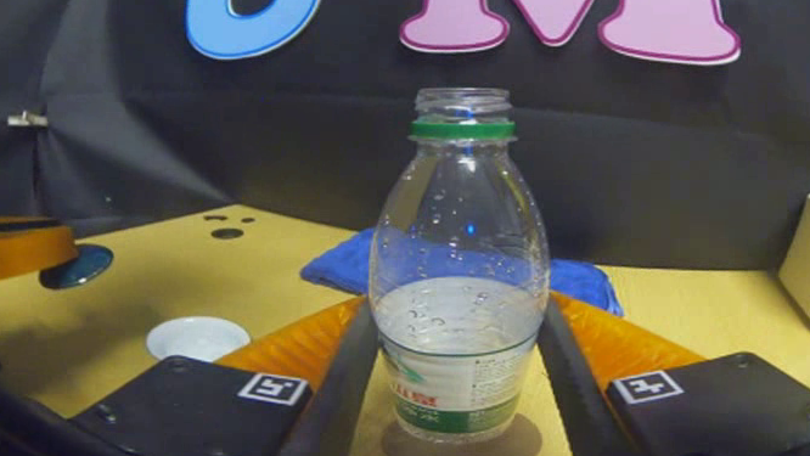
In this image, is the bottle at 459,249 narrower than 100 mm? (yes/no) Answer: Yes.
